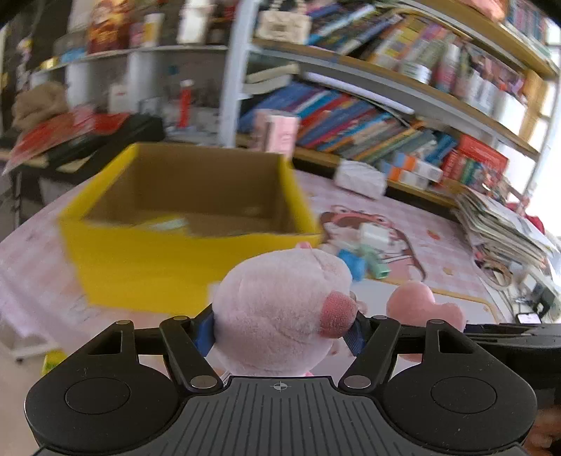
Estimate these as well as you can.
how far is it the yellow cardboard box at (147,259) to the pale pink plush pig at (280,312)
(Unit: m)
About 0.156 m.

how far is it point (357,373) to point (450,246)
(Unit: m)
About 0.589 m.

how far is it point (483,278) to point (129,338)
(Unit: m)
About 0.606 m.

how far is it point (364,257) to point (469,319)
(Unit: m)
About 0.213 m.

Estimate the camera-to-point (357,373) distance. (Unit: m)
About 0.063 m.

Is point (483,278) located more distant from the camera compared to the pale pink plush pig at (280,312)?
Yep.

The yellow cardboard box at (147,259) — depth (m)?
About 0.207 m.

